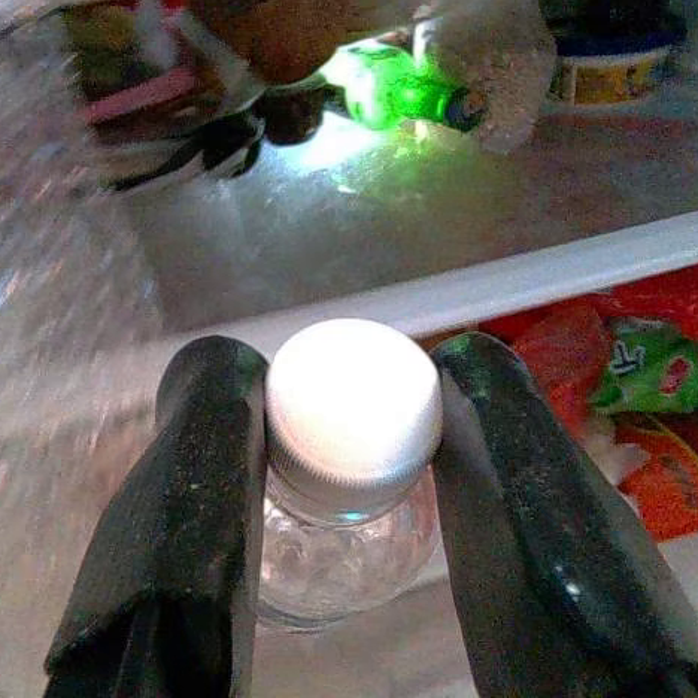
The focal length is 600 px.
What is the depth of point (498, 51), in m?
0.41
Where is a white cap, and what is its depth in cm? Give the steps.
Pixel: (354, 403)
Endpoints: (353, 319), (353, 510)
Apparent size = 510 - 319 = 191 px
Actual size ≈ 3.0 cm
Distance = focal length * actual size / apparent size = 600 * 3.0 / 191 = 9.4 cm
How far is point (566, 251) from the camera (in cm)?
31.7
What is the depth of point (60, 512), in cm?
17.2
